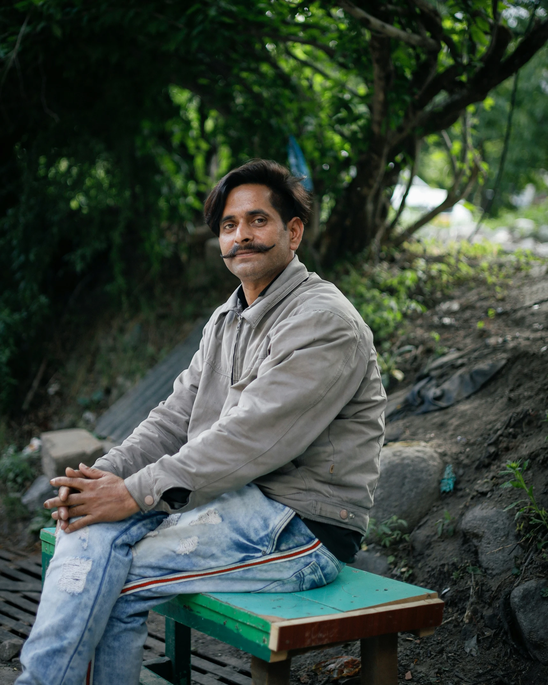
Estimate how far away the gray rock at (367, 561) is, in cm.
334.0
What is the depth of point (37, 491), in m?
4.902
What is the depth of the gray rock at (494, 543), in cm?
290.2
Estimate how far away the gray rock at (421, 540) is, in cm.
325.3
